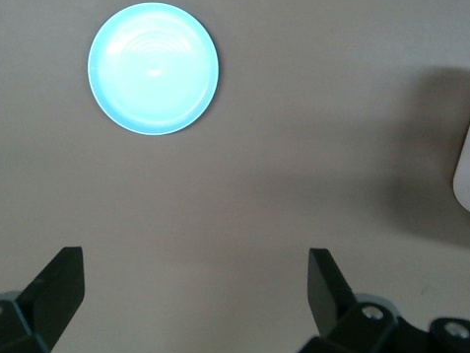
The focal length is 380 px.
What's the minimum gripper opening that fits around the light blue plate? Measure in mm. Roughly is fine.
=> around 186 millimeters
Give the depth of the light blue plate relative to the camera. Measure in mm. Roughly is fine.
=> around 549 millimeters
